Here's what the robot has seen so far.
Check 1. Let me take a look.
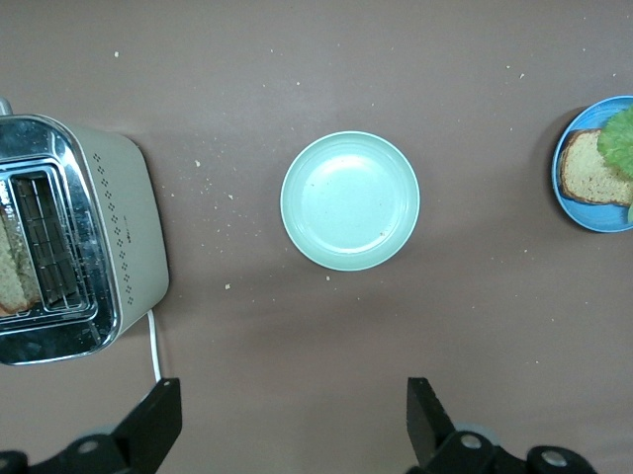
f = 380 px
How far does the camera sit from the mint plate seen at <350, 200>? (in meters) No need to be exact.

roughly 0.56 meters

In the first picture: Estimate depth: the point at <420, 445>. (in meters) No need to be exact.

roughly 0.13 meters

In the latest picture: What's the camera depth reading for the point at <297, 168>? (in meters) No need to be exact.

roughly 0.54 meters

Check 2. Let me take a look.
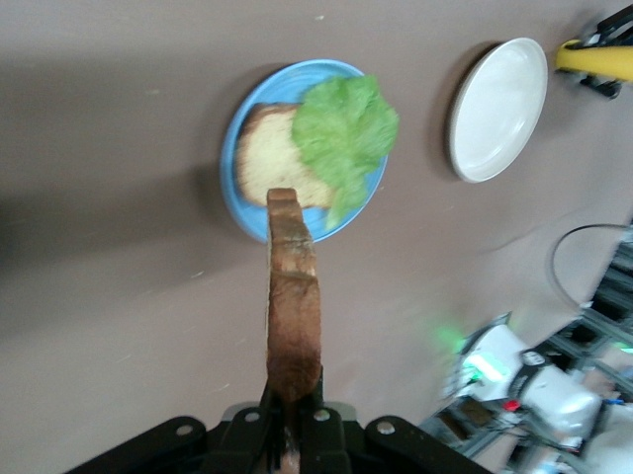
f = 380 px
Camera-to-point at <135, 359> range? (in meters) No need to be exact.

roughly 0.43 meters

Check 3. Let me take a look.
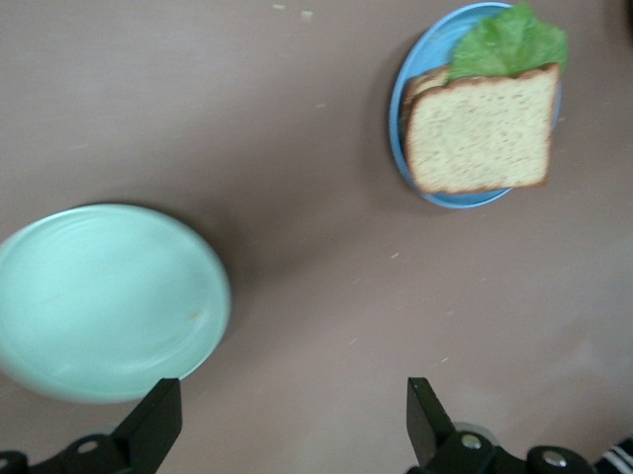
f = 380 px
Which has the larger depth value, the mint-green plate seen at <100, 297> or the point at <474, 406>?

the point at <474, 406>

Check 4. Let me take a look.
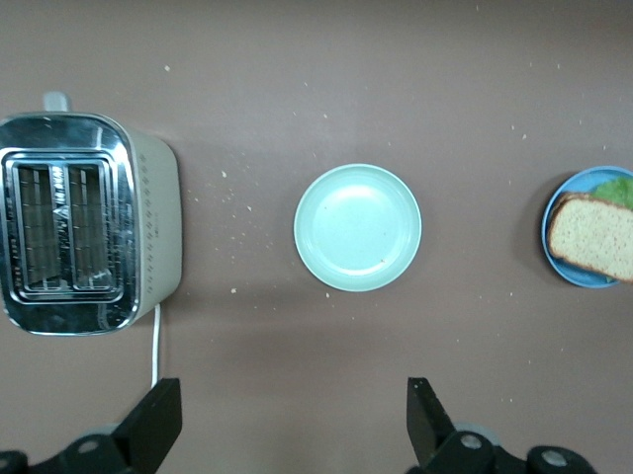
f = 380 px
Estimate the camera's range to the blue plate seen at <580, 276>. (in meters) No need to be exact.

roughly 0.63 meters

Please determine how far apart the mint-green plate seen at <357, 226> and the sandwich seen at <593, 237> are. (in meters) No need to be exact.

roughly 0.37 meters

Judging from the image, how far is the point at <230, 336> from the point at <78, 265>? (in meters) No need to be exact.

roughly 0.27 meters

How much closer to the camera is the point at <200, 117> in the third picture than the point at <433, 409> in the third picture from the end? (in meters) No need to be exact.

0.65 meters

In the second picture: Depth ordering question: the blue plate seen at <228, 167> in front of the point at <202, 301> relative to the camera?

yep

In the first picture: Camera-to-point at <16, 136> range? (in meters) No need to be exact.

roughly 0.35 meters

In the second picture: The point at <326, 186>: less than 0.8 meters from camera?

yep

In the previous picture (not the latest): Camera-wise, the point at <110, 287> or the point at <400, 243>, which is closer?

the point at <110, 287>

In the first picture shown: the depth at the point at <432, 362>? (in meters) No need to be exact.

roughly 0.62 meters

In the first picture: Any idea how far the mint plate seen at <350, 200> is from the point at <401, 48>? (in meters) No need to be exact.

roughly 0.23 meters

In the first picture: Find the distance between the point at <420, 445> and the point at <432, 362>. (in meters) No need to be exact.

roughly 0.53 meters

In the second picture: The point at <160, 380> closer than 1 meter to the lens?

yep

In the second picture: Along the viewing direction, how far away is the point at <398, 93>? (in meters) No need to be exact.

roughly 0.46 meters

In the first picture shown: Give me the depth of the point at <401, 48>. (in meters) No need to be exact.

roughly 0.54 meters

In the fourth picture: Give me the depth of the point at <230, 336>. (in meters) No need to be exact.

roughly 0.63 meters

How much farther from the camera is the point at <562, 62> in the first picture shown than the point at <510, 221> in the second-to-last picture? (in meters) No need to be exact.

0.07 meters

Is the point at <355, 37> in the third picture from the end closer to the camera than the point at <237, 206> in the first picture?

yep

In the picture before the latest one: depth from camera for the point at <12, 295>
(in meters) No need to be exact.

roughly 0.33 meters

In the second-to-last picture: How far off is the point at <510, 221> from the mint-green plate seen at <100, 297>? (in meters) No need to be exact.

roughly 0.47 meters

